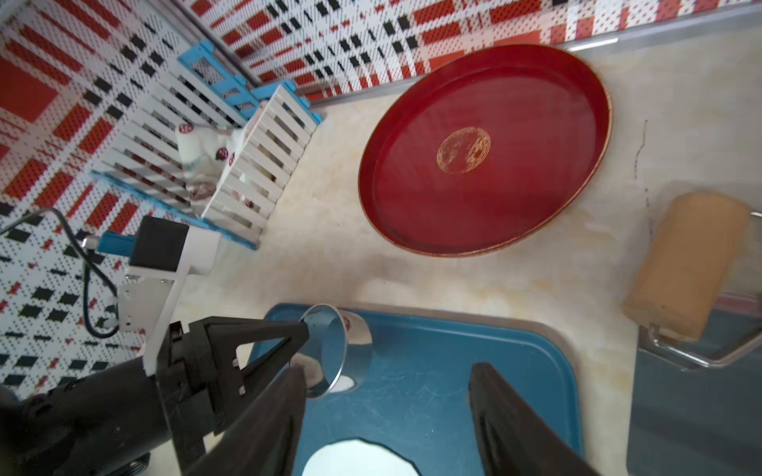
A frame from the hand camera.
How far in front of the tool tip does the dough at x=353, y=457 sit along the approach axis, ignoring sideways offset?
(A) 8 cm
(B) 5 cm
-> A
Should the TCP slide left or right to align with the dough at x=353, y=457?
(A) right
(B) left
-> B
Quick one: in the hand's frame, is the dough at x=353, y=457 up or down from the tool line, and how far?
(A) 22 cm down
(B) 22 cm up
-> A
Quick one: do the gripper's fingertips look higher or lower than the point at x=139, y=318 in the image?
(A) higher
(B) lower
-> B
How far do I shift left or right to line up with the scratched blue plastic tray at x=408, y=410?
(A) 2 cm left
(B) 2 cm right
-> B
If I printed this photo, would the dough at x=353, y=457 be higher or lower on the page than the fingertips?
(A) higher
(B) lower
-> B
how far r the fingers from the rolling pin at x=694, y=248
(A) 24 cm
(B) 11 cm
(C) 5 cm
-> A
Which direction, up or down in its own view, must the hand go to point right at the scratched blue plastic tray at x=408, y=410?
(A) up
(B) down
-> B
